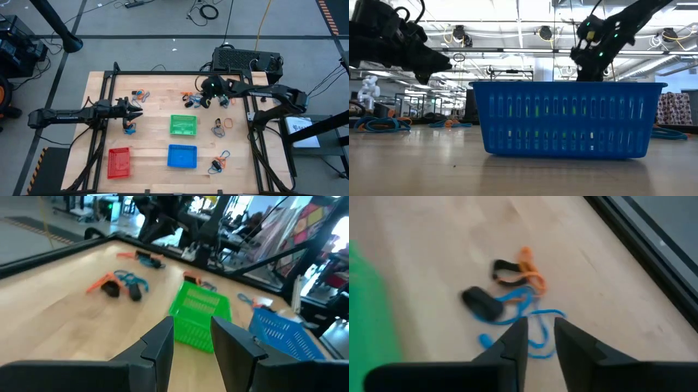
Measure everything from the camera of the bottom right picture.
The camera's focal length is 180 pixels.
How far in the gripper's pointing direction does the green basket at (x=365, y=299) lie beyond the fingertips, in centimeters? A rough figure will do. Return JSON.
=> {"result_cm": 6}
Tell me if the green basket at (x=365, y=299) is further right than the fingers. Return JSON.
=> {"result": false}
